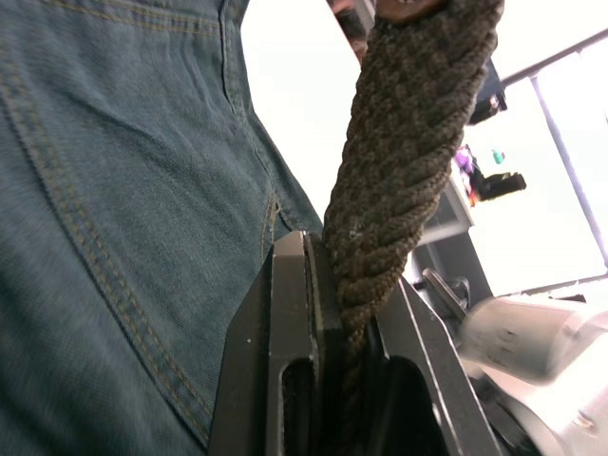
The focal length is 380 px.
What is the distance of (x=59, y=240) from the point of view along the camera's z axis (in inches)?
4.71

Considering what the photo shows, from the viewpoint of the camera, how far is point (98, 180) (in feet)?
0.453

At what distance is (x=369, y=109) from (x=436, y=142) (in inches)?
0.57

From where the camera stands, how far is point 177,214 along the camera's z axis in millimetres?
163

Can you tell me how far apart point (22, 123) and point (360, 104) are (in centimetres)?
11.7

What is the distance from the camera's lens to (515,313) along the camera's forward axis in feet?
0.651

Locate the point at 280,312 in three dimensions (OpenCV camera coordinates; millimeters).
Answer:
(-3, 14, 61)

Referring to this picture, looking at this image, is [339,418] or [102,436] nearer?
[339,418]

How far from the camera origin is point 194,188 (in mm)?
178

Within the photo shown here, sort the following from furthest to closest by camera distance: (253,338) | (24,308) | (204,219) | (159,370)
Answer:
(204,219) > (159,370) > (24,308) > (253,338)

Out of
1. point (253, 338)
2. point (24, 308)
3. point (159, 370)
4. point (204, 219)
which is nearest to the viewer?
point (253, 338)

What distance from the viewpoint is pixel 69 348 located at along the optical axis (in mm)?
110

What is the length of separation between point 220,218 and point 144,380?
8.3 centimetres

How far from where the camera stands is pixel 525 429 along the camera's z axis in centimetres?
14.9

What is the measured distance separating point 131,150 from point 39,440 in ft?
0.344

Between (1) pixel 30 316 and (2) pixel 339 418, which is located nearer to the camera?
(2) pixel 339 418

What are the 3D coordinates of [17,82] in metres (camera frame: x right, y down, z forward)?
(-0.096, -0.049, 0.125)

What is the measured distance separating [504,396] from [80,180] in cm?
19.4

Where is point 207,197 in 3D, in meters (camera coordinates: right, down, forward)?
(-0.046, -0.014, 0.184)

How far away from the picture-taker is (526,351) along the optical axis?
180 millimetres

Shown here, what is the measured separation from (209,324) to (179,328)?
0.015m

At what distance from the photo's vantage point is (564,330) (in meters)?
0.176

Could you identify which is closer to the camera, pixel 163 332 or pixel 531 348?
pixel 163 332
